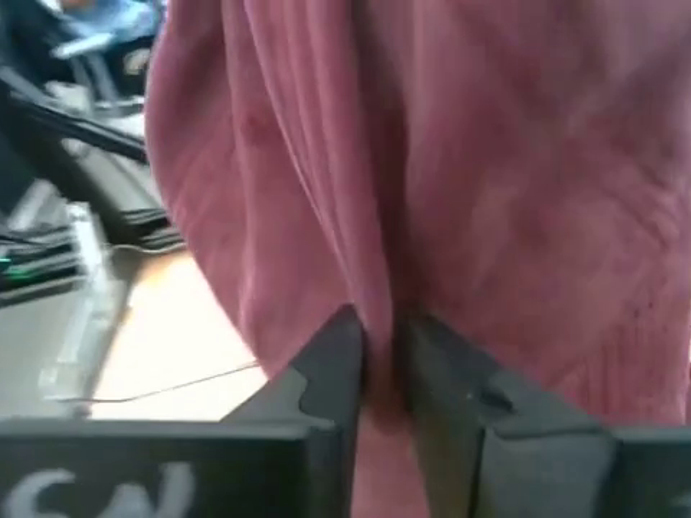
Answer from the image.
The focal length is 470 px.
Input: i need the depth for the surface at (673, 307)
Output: Approximately 11.3 cm.
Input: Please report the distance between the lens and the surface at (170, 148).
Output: Maybe 13.0 cm.
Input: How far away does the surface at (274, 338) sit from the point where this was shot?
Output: Its depth is about 12.2 cm.
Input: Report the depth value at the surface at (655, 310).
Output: 11.2 cm.
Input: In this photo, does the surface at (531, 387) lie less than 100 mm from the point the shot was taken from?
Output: Yes.
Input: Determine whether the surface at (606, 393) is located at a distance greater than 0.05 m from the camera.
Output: Yes.
